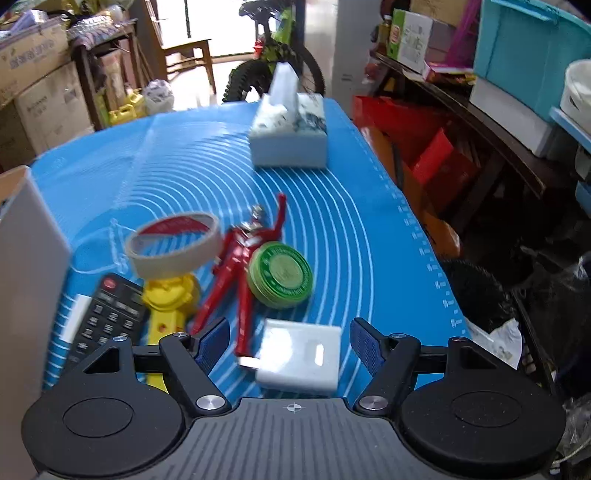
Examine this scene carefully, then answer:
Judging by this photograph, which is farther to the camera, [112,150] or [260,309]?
[112,150]

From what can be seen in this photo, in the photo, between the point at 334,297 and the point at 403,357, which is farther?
the point at 334,297

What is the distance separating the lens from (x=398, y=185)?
538 mm

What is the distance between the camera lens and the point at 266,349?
0.165 metres

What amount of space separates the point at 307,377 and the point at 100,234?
0.268m

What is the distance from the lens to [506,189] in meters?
0.568

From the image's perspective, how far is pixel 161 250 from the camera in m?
0.243

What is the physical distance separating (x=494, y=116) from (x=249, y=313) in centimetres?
71.3

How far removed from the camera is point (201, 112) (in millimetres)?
430

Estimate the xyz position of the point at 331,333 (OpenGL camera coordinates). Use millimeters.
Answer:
(23, -46, -171)

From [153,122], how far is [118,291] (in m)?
0.381

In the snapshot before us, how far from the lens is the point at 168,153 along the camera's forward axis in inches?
13.64

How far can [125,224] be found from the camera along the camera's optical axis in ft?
0.867

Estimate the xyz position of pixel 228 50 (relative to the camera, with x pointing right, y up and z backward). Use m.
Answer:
(-0.705, 2.258, -2.275)

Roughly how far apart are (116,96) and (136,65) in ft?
1.349

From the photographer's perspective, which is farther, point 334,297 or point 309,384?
point 334,297

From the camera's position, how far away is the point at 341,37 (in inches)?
37.98

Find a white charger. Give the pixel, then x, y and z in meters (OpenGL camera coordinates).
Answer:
(301, 360), at (0.004, -0.061, -0.161)
